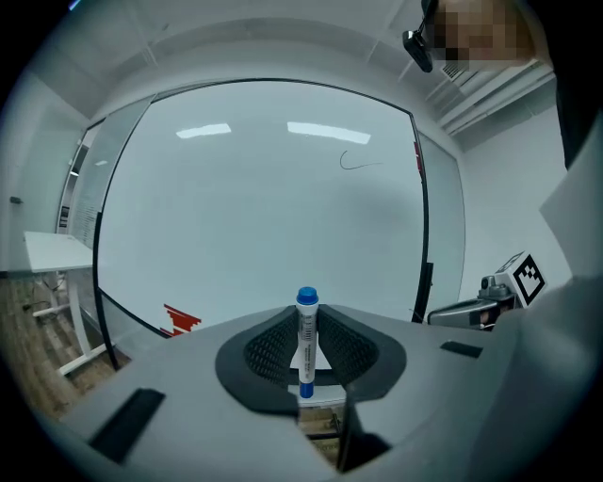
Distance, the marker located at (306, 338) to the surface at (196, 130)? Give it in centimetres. 57.4 cm
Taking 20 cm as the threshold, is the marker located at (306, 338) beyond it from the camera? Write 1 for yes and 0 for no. 0
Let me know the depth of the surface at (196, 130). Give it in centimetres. 31.3 cm
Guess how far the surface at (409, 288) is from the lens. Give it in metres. 0.320 m
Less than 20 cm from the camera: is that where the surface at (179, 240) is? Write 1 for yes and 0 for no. 0
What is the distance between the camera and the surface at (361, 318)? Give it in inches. 3.1 in
